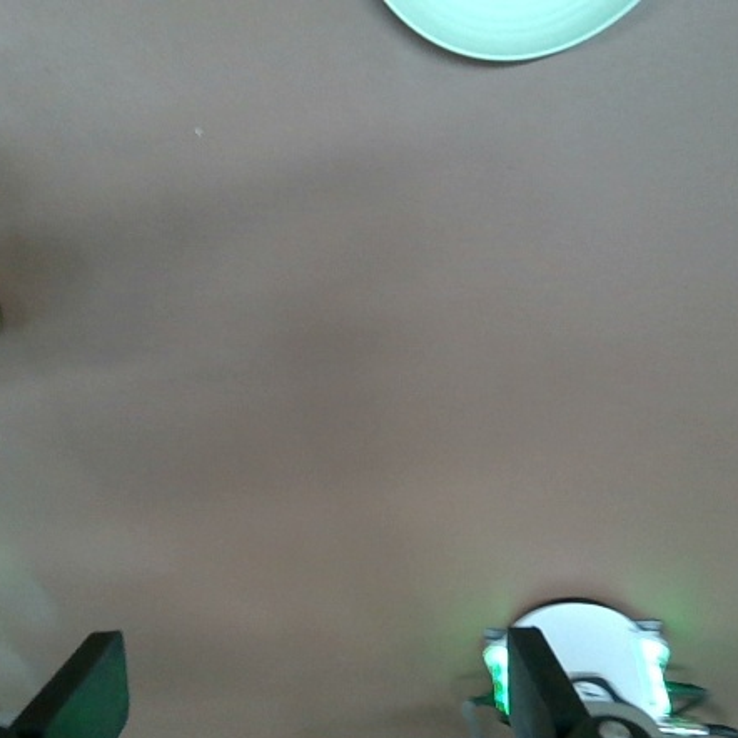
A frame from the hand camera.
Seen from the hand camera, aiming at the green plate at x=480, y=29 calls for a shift up.
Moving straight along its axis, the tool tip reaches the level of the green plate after 0.30 m.
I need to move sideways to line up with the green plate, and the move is 0.09 m to the right.
